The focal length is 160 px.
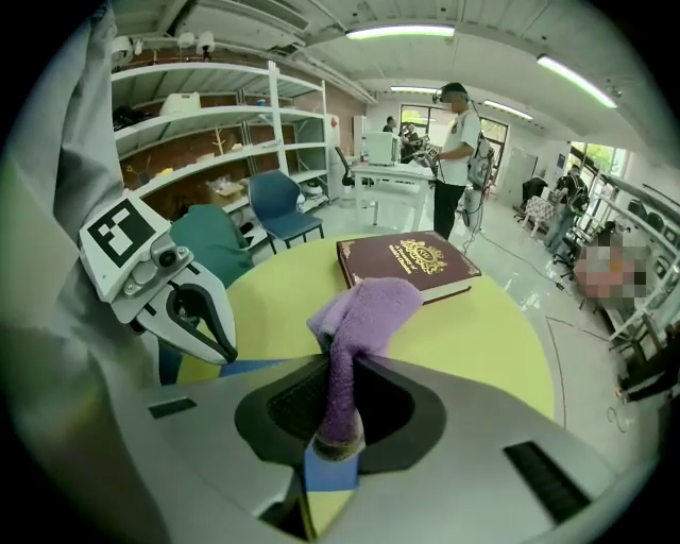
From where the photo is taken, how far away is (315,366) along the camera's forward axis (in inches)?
3.39

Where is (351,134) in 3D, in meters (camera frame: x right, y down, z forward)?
(0.219, -4.090, 3.808)

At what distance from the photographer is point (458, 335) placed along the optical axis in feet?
0.666

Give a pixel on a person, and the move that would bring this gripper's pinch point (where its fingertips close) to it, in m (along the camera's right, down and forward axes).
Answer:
[459,148], offset (0.874, -0.995, 0.747)

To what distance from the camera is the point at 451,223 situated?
1295 mm

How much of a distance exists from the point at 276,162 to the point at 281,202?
1521 mm

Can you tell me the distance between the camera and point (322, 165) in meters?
2.423

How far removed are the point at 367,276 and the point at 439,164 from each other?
139.3 cm

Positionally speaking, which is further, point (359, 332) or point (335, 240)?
point (335, 240)

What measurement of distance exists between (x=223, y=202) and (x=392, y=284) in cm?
165.3

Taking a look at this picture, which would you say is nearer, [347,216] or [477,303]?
[477,303]

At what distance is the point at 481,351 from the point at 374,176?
1.291m

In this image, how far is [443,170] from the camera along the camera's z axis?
1.021 meters

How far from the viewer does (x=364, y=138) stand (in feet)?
3.509

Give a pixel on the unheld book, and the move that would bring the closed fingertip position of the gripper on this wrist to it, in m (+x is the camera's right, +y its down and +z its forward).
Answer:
[409, 261], offset (0.118, -0.073, 0.150)

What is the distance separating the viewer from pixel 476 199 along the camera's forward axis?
101.4 centimetres

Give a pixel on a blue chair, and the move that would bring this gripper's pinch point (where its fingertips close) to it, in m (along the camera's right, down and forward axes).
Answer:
[282,207], offset (-0.524, -0.625, 1.166)

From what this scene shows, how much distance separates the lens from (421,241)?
0.987 ft

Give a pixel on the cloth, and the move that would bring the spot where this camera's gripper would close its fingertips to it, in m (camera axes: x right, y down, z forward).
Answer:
[366,309], offset (0.023, -0.028, 0.003)

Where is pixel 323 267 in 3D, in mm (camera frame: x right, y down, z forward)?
(-41, -13, 322)

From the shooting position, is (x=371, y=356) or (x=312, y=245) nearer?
(x=371, y=356)
